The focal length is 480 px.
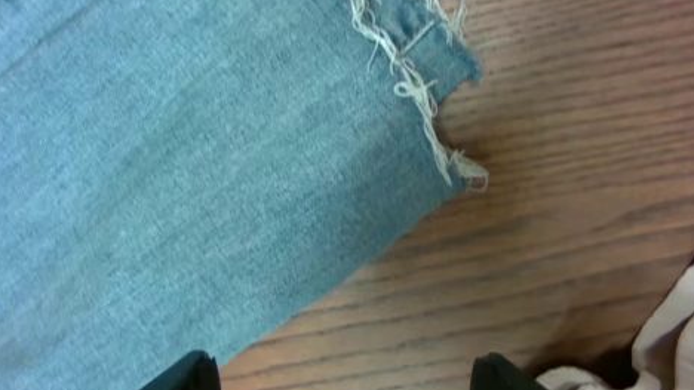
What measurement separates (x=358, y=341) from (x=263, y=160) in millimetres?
83

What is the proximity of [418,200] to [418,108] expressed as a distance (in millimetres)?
34

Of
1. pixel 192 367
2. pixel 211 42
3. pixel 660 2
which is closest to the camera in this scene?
pixel 192 367

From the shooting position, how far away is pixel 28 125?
0.21 metres

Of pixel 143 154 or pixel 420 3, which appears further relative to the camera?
pixel 143 154

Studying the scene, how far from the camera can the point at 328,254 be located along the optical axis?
19.3cm

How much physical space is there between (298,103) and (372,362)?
10.9 cm

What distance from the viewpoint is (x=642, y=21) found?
0.522ft

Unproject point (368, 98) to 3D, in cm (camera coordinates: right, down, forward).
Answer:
(0.8, -3.6, 18.0)

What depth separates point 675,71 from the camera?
0.523 ft

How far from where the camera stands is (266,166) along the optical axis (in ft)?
0.63

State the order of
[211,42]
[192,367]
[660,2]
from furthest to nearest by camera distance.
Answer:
[211,42] → [660,2] → [192,367]

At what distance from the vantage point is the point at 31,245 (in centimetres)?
22.0

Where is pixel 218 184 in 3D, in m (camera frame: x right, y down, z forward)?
(-0.053, -0.004, 0.197)

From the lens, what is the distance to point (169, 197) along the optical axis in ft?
0.66

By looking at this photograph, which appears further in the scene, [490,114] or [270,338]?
[270,338]

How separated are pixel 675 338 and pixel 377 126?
0.13 m

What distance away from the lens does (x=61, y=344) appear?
0.739 feet

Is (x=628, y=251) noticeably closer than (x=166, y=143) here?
Yes

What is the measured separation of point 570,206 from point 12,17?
238 mm

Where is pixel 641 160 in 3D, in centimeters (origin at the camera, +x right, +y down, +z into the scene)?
(10.1, -1.2, 16.6)

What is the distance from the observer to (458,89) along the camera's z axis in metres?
0.17
